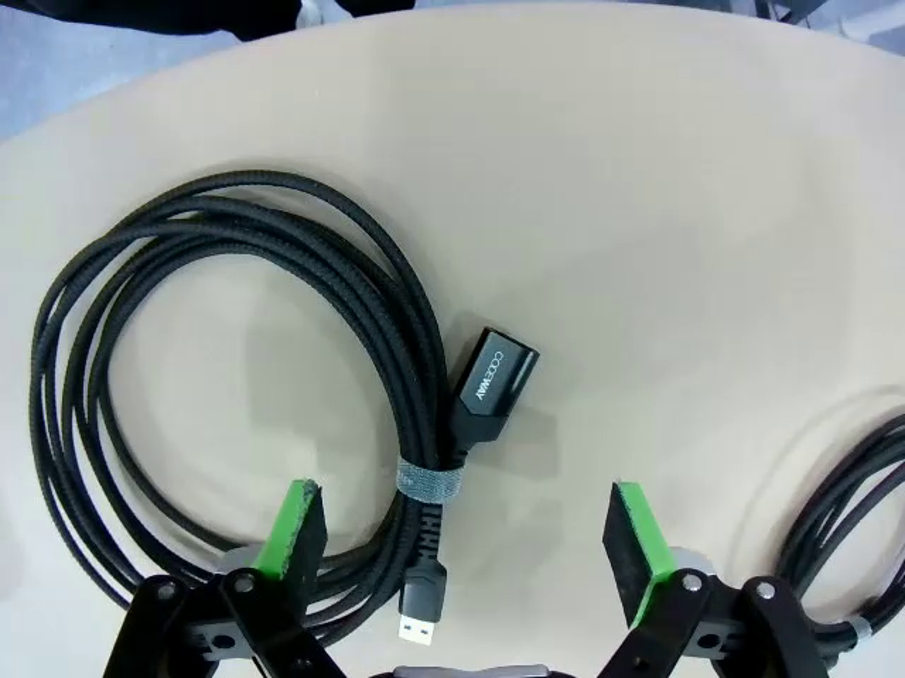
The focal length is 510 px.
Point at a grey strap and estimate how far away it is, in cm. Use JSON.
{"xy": [424, 480], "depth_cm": 14.3}
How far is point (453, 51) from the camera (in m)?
0.13
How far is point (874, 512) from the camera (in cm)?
17.6
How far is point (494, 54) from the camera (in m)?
0.13
